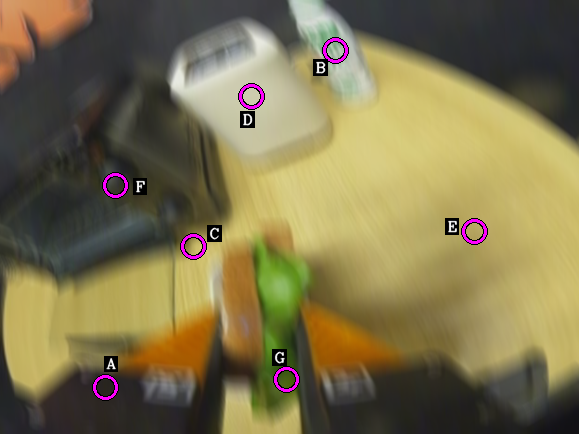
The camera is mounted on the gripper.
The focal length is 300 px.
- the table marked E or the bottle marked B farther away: bottle
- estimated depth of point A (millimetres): 59
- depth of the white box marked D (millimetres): 270
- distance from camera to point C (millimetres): 337
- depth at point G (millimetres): 105
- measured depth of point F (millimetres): 224
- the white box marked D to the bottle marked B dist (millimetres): 125
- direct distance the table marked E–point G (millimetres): 195
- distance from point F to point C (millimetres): 137
